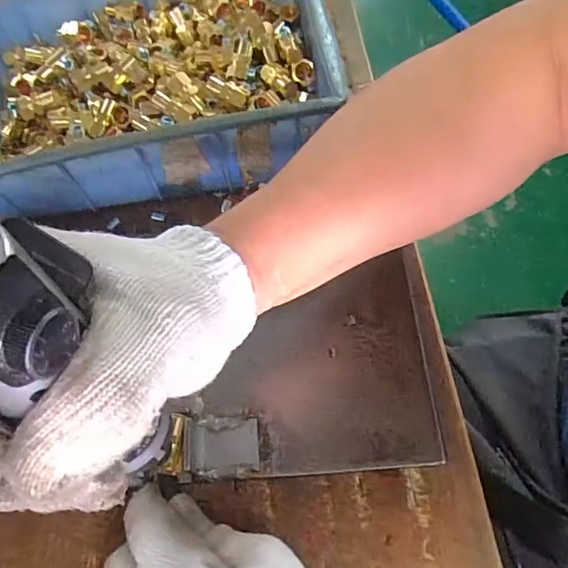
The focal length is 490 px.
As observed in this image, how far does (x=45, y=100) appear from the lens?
38.5 cm

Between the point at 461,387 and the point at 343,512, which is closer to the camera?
the point at 343,512

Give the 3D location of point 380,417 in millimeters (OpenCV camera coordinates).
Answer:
(56, 78, 291)

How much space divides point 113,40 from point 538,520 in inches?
20.11

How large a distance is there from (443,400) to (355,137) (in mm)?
170

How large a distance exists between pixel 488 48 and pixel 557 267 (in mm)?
1138

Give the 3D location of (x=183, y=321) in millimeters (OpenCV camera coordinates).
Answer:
(-31, 11, 148)

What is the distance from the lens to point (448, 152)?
25.0 cm

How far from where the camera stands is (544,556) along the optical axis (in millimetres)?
355

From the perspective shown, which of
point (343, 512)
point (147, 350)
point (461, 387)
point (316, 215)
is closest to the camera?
point (147, 350)

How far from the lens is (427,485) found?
0.287 metres

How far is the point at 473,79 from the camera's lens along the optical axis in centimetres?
25.0

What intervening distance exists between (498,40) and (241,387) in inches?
9.45

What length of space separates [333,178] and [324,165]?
0.011 meters

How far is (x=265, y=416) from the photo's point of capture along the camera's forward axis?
295 millimetres

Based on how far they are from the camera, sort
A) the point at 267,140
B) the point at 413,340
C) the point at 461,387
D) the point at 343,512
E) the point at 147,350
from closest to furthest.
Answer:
the point at 147,350 < the point at 343,512 < the point at 413,340 < the point at 267,140 < the point at 461,387

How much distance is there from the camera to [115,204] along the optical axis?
392 mm

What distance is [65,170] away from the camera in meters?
0.340

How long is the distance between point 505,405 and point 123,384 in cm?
40.2

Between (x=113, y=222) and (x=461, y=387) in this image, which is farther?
(x=461, y=387)

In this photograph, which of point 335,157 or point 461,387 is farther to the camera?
point 461,387

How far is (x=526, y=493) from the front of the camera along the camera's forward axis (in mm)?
382

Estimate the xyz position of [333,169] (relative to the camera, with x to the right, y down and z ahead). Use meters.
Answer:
(0.025, -0.058, 0.248)
